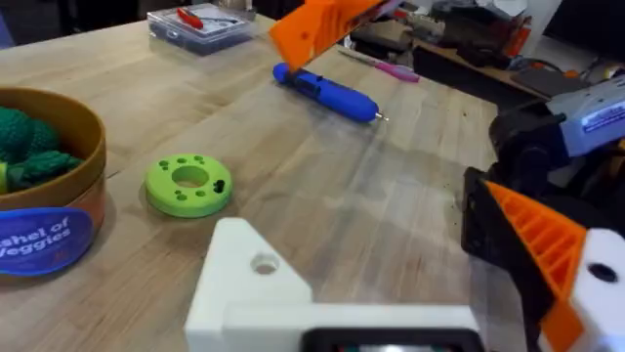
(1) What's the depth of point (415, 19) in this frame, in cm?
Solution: ~188.5 cm
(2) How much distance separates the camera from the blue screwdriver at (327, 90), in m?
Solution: ~0.613 m
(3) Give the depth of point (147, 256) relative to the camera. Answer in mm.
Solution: ~315 mm
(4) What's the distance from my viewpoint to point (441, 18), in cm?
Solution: ~197.7 cm
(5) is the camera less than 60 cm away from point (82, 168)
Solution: yes
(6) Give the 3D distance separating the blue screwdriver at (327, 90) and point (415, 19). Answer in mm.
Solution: ~1544 mm
